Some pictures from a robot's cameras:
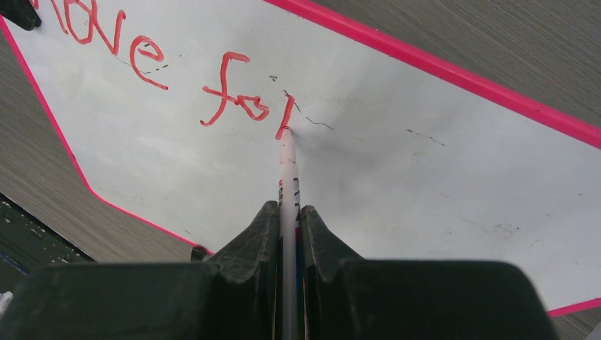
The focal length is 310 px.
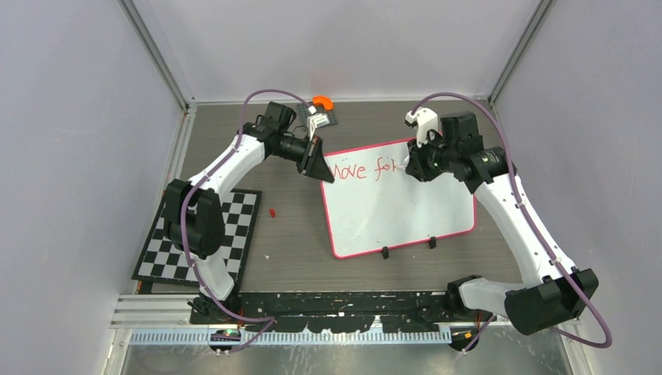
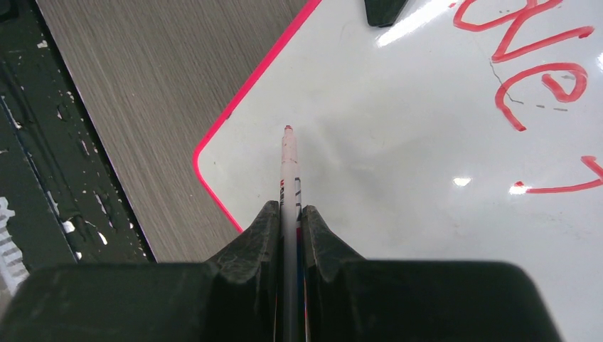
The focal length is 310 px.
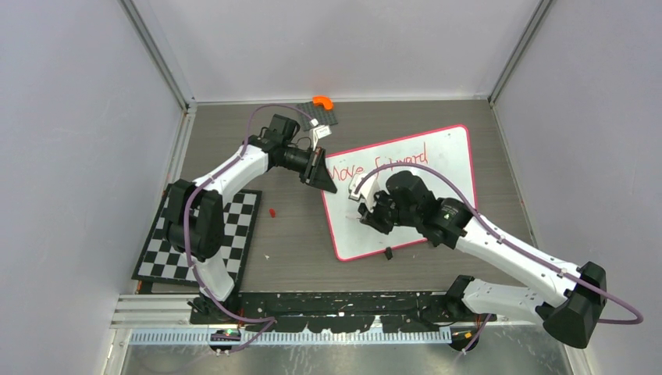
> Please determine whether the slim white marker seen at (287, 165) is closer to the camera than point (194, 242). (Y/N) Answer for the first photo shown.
Y.
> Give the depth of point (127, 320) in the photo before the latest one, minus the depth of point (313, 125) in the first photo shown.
-140 mm.
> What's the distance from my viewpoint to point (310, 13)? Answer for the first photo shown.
Approx. 128 mm.
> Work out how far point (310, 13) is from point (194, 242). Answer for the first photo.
Approx. 289 mm.
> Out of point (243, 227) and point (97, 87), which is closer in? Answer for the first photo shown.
Point (97, 87).
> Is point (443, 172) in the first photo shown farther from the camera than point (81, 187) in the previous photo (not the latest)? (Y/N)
N.
